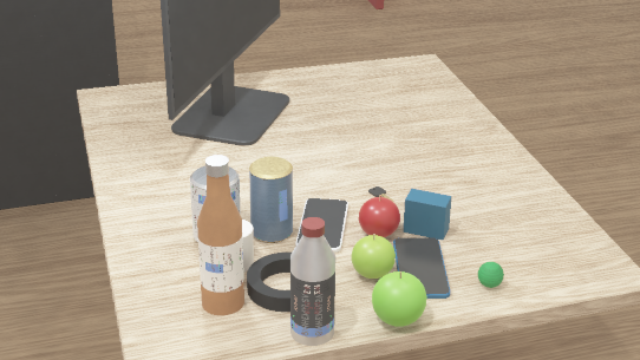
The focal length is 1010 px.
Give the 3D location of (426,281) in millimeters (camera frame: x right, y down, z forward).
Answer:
(157, 149, 1486)

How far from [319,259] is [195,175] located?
0.32m

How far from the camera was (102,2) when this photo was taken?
2652mm

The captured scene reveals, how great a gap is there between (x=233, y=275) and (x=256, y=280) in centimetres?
6.6

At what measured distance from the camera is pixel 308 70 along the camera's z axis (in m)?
2.16

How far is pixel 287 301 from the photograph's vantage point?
1.43 metres

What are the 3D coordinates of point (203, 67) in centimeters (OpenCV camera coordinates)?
(-20.3, -19.7, 178.1)

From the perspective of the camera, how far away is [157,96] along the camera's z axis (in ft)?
6.68

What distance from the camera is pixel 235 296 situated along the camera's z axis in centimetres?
142.3

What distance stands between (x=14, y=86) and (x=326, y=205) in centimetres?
134.5

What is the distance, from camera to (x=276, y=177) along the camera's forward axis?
152.5 cm

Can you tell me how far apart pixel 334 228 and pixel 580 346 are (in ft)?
3.30

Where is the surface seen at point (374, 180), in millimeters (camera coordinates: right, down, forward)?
(95, 0, 1757)

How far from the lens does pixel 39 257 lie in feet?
8.76

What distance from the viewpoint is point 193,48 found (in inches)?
67.87

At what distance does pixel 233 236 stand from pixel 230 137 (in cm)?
52.0

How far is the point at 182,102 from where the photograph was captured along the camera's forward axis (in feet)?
5.64
